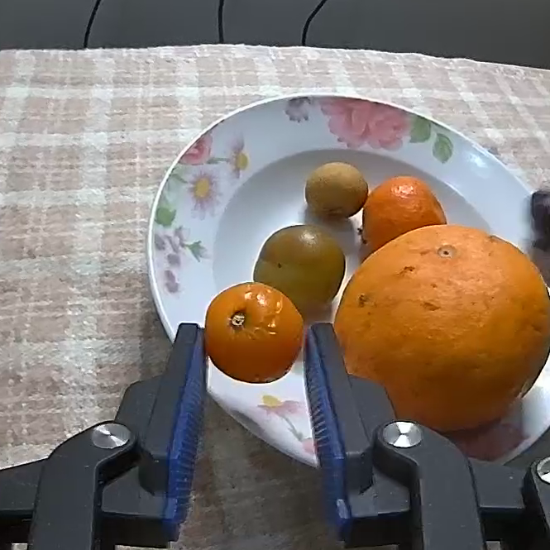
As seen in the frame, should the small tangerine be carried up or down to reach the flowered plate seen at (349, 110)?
Up

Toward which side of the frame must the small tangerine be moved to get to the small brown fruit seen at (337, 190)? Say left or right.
Right

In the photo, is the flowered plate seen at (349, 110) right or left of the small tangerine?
Right

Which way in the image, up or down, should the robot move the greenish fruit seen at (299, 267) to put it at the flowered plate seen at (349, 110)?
Up

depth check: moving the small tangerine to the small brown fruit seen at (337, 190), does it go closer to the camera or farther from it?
Farther

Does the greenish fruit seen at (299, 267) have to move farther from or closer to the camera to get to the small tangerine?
Closer

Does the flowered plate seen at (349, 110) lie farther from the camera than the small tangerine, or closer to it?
Farther

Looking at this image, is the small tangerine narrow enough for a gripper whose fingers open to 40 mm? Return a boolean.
True

